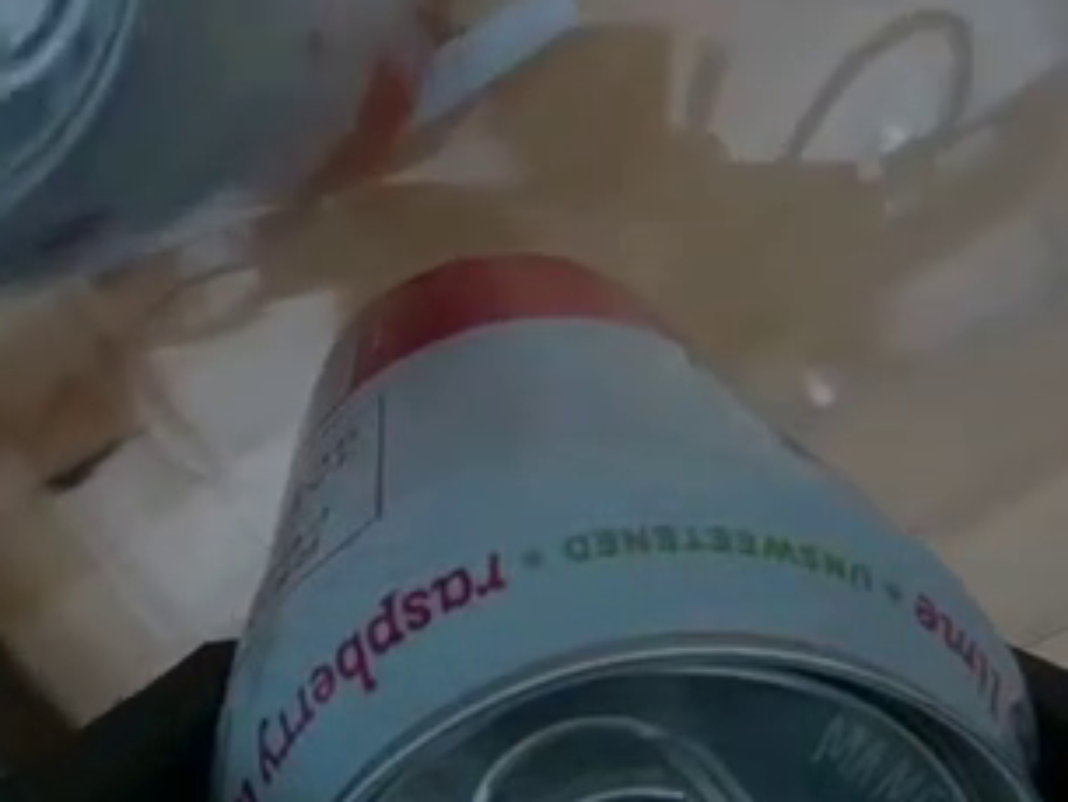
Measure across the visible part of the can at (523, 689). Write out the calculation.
Physical size: about 5.8 cm
Endpoints: (228, 691), (1023, 686)
Apparent size = sqrt((1023 - 228)^2 + (691 - 686)^2) = 795 px
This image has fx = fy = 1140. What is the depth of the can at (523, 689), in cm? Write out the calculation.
Depth = focal length * physical size / apparent size = 1140 * 5.8 / 795 = 8.3 cm
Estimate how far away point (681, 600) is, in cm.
7.2
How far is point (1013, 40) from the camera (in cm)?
19.2
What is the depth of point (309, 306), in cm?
21.8
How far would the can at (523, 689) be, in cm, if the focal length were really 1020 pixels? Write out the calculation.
Depth = focal length * physical size / apparent size = 1020 * 5.8 / 795 = 7.4 cm
